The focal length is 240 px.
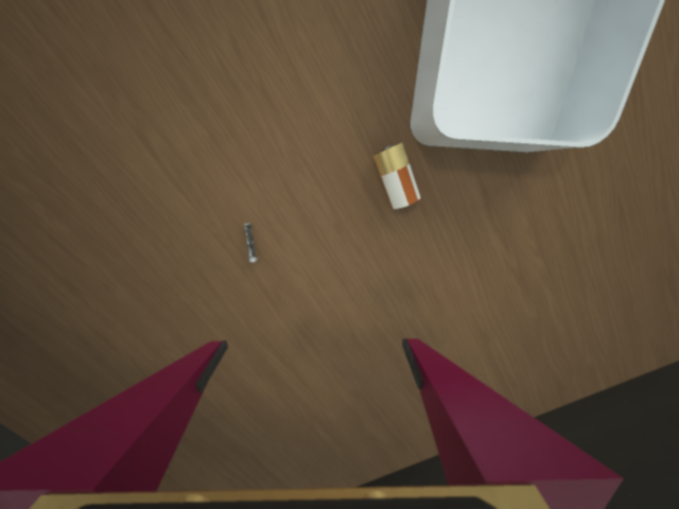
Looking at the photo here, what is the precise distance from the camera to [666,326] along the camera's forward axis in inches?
11.38

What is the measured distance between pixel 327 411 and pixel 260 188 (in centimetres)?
29.6

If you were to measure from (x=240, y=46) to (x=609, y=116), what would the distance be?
279 mm

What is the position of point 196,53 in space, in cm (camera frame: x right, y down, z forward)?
(-11.4, -16.1, 19.5)

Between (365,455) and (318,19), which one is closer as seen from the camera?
(318,19)

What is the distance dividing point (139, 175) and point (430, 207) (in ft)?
0.902

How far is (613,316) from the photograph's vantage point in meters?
0.283

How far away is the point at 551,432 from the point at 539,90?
258 mm

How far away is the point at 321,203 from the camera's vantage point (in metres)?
0.236

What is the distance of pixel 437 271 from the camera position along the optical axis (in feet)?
0.858

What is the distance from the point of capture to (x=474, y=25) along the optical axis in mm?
190

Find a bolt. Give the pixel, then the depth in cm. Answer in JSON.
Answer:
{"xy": [250, 243], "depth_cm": 24.0}

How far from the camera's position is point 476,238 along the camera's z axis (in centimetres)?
25.0

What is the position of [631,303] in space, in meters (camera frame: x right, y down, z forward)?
(0.334, 0.056, 0.278)

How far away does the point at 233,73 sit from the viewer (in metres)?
0.200

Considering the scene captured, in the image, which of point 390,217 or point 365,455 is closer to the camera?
point 390,217

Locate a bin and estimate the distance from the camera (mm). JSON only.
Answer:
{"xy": [527, 71], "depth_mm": 200}

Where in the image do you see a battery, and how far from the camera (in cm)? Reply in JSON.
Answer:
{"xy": [397, 176], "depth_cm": 20.4}

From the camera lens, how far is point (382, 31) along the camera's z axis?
192 millimetres

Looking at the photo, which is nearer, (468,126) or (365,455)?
(468,126)
